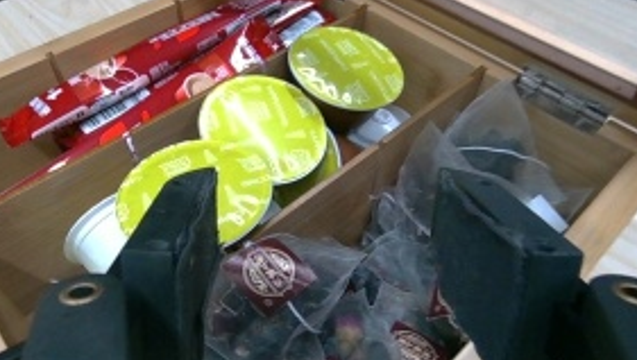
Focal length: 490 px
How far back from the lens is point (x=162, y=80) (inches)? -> 8.5 inches
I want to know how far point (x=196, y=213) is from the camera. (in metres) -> 0.082 metres
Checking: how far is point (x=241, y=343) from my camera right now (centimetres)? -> 14.4 centimetres
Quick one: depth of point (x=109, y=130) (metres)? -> 0.196 metres
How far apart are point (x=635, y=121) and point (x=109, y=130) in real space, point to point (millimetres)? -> 204 millimetres
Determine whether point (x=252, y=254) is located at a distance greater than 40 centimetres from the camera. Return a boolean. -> false
